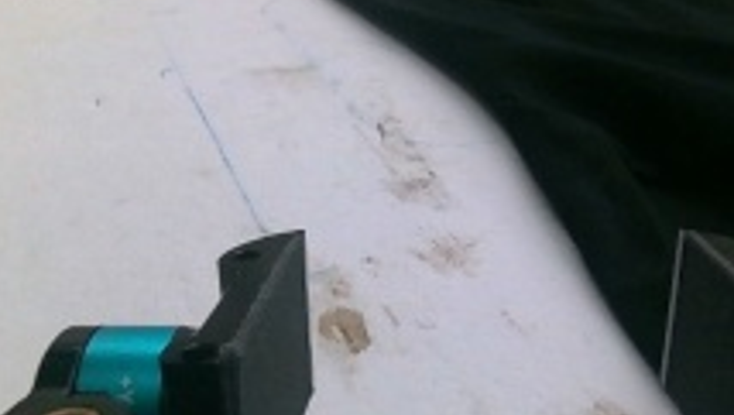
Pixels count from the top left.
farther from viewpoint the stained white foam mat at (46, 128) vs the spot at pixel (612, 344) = the stained white foam mat at (46, 128)
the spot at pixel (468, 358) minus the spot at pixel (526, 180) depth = -7.2 cm
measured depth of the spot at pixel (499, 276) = 20.5 cm
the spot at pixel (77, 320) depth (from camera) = 18.6 cm
